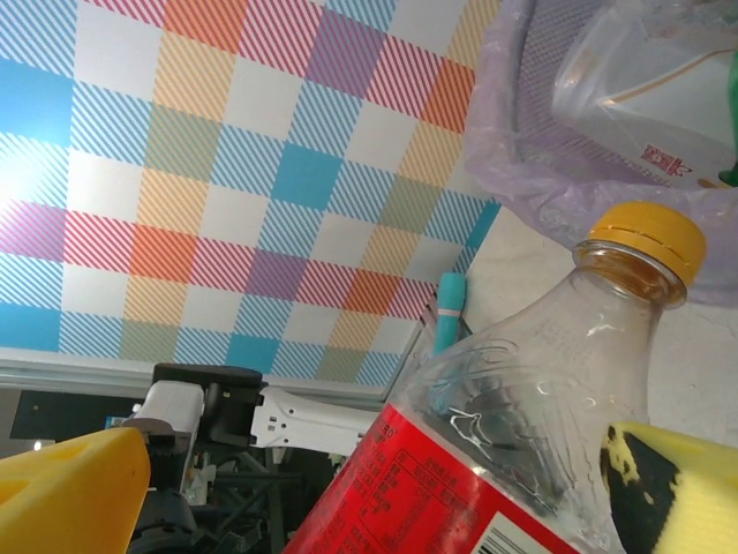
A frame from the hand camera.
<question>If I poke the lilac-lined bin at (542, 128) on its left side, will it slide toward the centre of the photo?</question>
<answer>No.</answer>
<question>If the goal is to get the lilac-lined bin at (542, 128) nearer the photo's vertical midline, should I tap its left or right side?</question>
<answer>Right.</answer>
